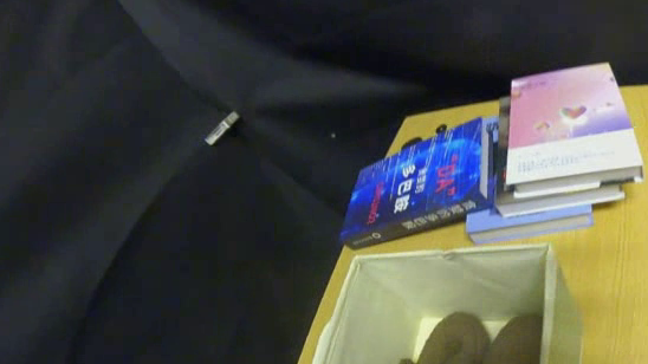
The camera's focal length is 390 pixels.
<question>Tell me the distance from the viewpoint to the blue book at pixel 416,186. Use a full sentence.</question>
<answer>Looking through the camera, the blue book at pixel 416,186 is about 21.8 in away.</answer>
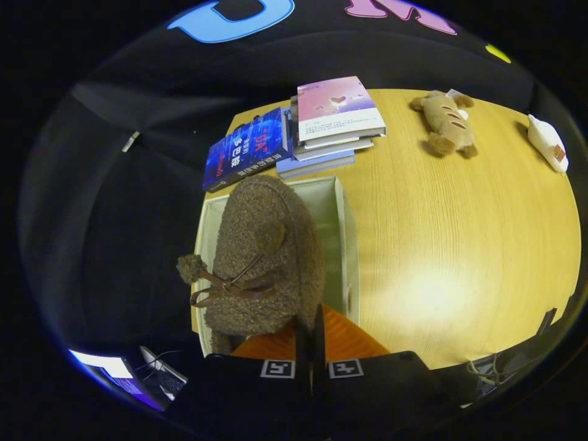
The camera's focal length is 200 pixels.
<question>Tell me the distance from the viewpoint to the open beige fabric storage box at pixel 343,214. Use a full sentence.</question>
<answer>Looking through the camera, the open beige fabric storage box at pixel 343,214 is about 7.5 in away.</answer>
